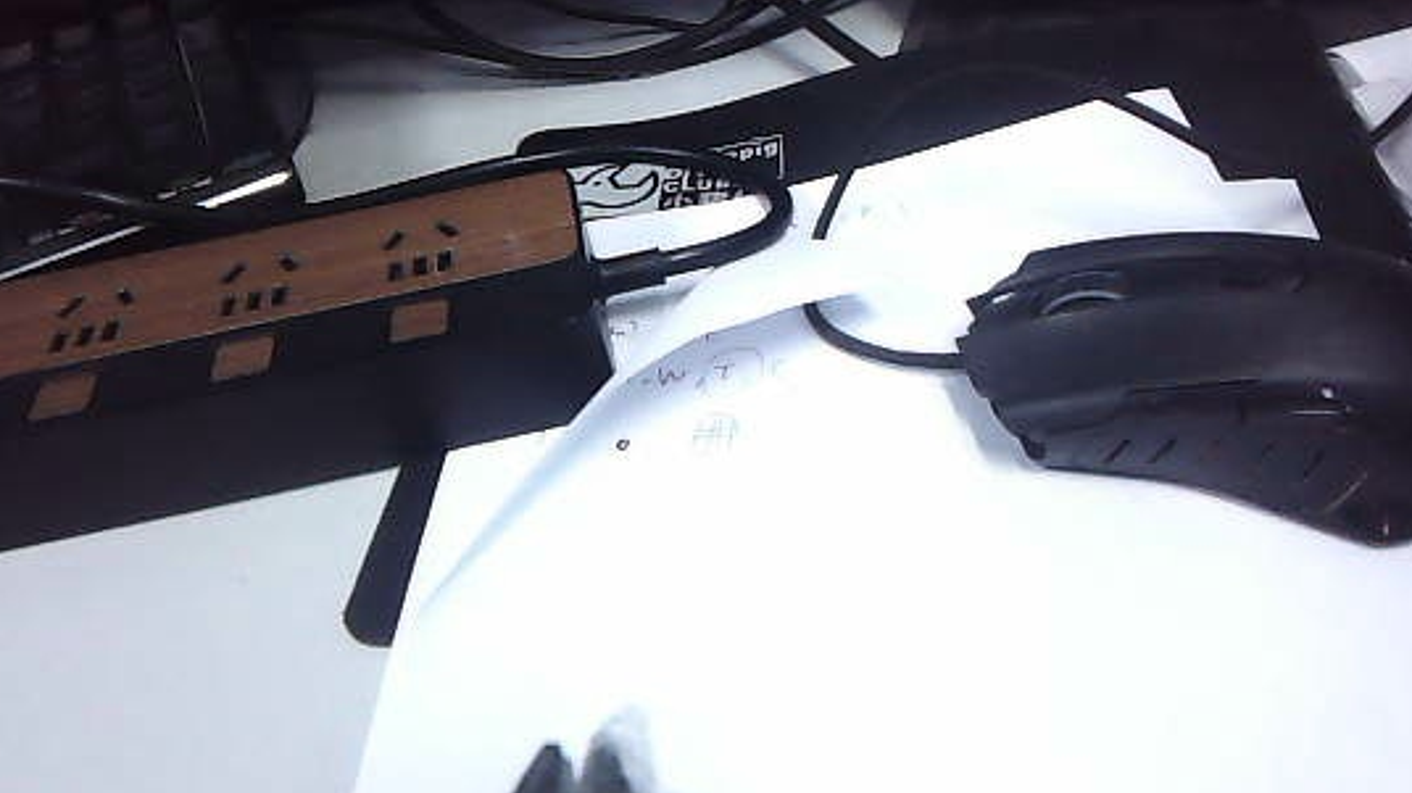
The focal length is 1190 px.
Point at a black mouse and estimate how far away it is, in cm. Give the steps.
Location: (1252, 380)
Edges: (1217, 495), (1279, 236)
Size in the image = √((1279 - 1217)² + (495 - 236)²) = 266 px
Physical size ≈ 5.9 cm
Depth = focal length × physical size / size in the image = 1190 × 5.9 / 266 = 26.4 cm
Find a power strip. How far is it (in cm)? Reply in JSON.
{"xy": [198, 322], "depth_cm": 30.0}
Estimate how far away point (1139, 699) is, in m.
0.22
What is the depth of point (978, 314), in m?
0.28
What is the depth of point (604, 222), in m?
0.37
